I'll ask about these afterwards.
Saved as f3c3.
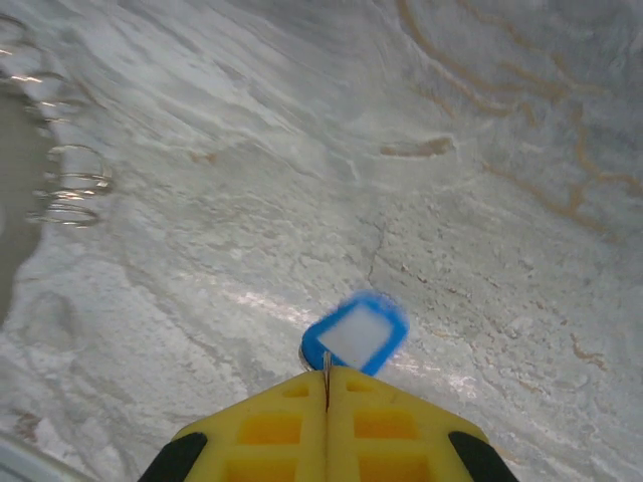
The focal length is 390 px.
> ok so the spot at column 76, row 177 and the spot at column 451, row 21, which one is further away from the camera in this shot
spot at column 76, row 177
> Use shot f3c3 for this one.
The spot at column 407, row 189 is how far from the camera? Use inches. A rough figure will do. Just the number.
5
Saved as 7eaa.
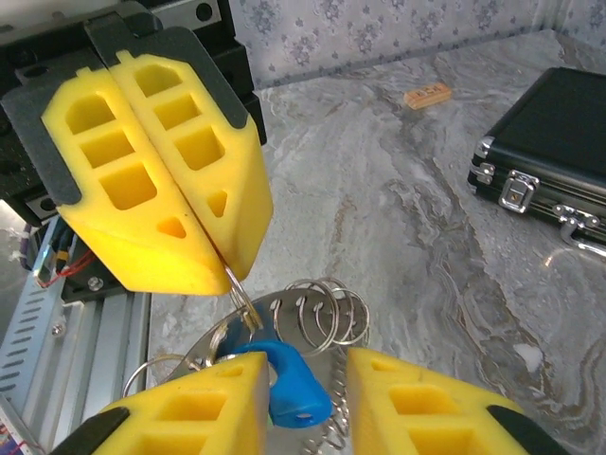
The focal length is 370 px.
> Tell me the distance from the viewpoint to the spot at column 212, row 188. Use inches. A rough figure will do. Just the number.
3
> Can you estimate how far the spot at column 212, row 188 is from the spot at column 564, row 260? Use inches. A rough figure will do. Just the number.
14
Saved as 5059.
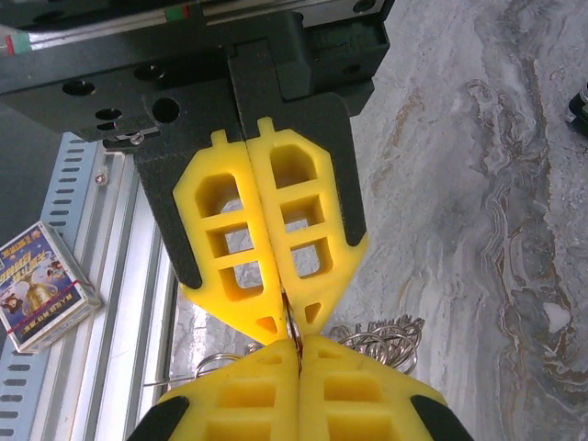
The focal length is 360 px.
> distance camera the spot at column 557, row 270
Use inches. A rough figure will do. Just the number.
11
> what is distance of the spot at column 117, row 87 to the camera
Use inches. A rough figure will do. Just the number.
3
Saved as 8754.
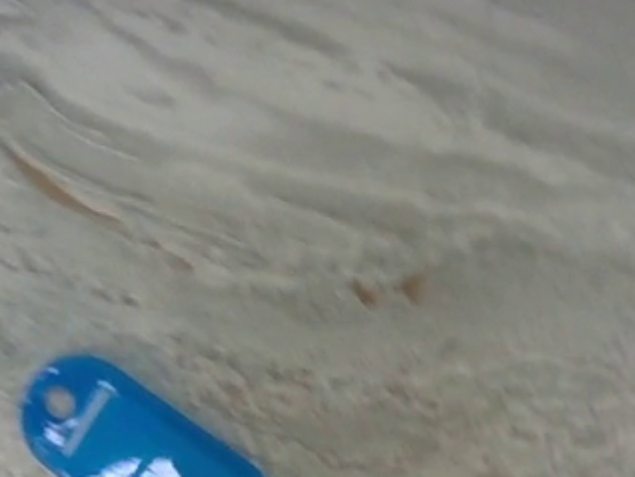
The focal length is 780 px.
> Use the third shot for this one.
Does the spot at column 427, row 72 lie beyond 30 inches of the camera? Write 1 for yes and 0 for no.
0
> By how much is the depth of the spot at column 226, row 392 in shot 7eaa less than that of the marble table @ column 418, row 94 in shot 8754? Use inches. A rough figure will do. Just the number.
2
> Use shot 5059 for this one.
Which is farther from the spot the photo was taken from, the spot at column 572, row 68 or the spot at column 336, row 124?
spot at column 572, row 68
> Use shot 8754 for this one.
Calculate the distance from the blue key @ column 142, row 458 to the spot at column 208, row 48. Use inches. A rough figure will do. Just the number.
3
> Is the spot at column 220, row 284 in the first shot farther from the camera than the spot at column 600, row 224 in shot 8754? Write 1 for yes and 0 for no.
1
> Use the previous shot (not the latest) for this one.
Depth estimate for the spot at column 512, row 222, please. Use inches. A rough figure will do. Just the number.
12
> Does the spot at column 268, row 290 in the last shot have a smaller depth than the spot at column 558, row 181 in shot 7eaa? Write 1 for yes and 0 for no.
1
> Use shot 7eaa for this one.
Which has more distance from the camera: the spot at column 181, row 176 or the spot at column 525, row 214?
spot at column 525, row 214
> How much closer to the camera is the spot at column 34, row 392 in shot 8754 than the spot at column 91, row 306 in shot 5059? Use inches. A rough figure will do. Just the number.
6
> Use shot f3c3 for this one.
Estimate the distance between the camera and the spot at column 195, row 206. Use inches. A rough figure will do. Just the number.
6
